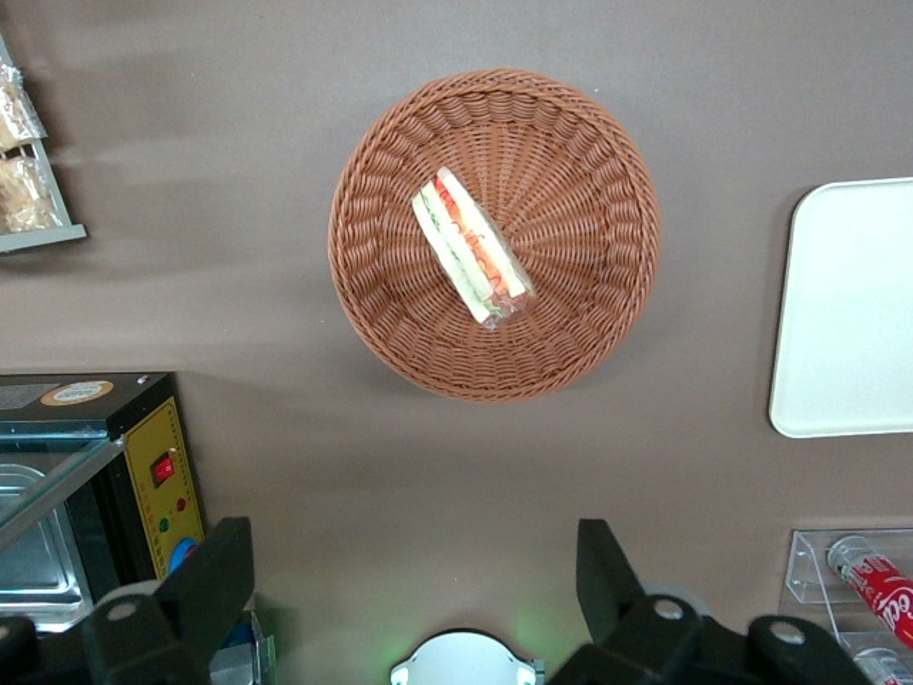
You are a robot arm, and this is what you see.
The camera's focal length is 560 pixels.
The breadth of the basket at 544,157 is about 0.288 m.
